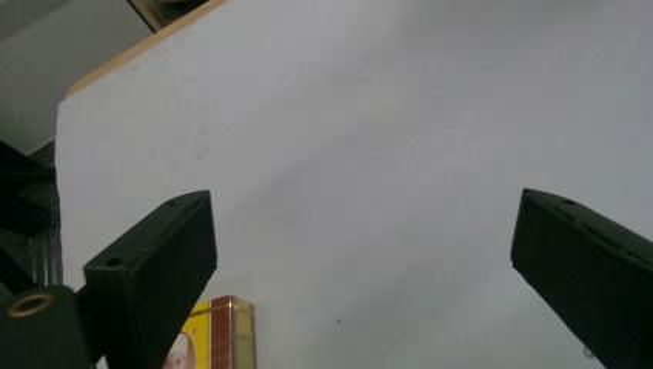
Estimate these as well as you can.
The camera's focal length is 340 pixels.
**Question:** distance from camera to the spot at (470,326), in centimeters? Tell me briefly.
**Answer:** 14.7 centimeters, roughly.

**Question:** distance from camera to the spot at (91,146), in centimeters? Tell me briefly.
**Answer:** 29.3 centimeters, roughly.

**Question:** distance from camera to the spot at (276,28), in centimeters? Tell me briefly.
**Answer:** 30.4 centimeters, roughly.

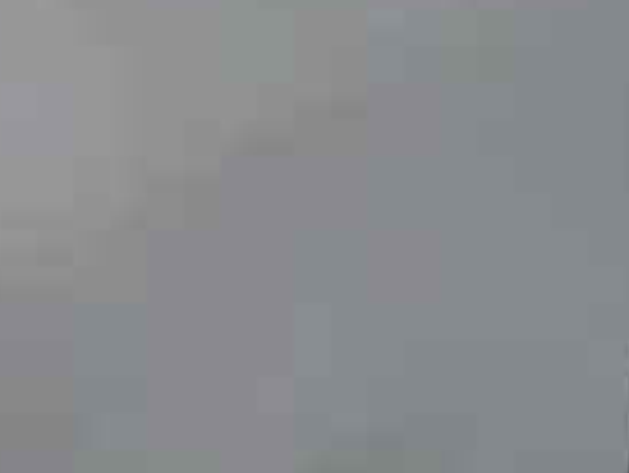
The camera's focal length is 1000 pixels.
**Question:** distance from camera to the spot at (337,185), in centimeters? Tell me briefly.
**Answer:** 20.1 centimeters, roughly.

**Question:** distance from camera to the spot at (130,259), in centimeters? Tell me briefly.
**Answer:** 18.7 centimeters, roughly.

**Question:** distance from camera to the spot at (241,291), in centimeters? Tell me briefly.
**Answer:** 18.3 centimeters, roughly.

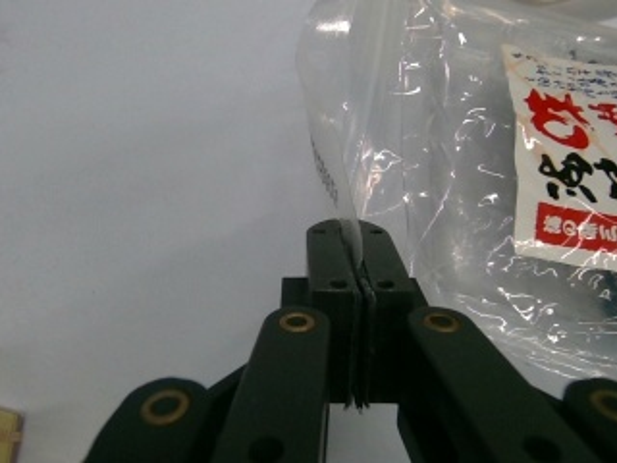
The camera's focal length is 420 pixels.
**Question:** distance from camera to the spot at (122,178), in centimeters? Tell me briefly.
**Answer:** 13.8 centimeters, roughly.

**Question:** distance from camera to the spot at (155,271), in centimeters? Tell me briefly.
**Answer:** 12.5 centimeters, roughly.

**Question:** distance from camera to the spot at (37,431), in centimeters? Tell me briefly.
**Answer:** 10.0 centimeters, roughly.

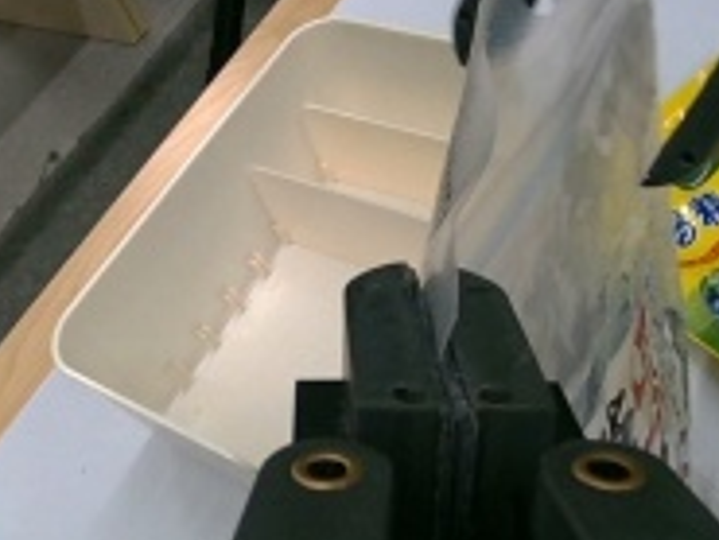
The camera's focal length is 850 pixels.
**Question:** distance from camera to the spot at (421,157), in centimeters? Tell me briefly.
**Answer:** 44.1 centimeters, roughly.

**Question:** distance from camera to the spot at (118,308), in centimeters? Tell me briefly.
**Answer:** 39.7 centimeters, roughly.

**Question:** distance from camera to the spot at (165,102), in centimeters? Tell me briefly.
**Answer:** 159.9 centimeters, roughly.

